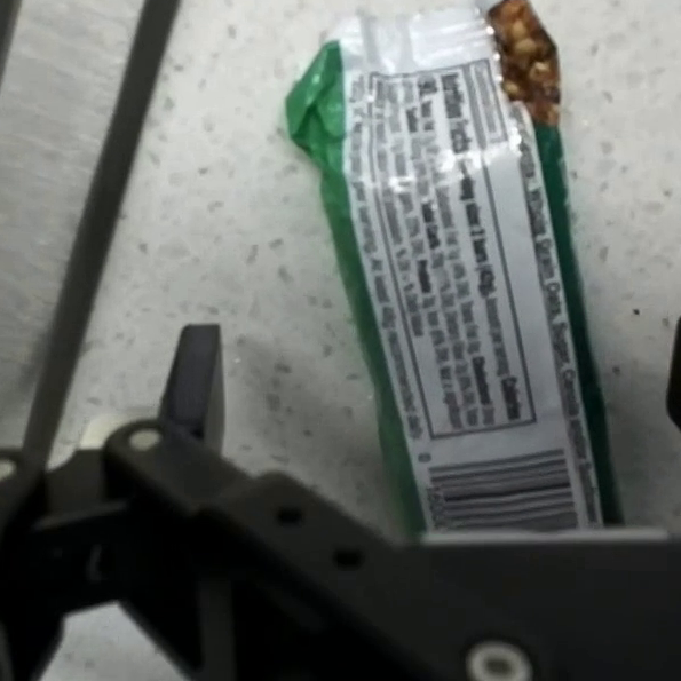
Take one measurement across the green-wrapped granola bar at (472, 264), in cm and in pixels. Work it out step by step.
Physical size ~ 4.0 cm
Edges: (344, 282), (572, 251)
Size in the image = sqrt((572 - 344)**2 + (282 - 251)**2) = 230 px
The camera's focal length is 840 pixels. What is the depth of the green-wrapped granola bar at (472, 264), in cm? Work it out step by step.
Depth = focal length * physical size / size in the image = 840 * 4.0 / 230 = 14.6 cm
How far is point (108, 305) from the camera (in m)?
0.177
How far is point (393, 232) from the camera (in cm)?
14.3
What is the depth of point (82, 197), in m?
0.168
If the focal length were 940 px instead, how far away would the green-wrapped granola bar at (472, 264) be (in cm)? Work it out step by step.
Depth = focal length * physical size / size in the image = 940 * 4.0 / 230 = 16.3 cm
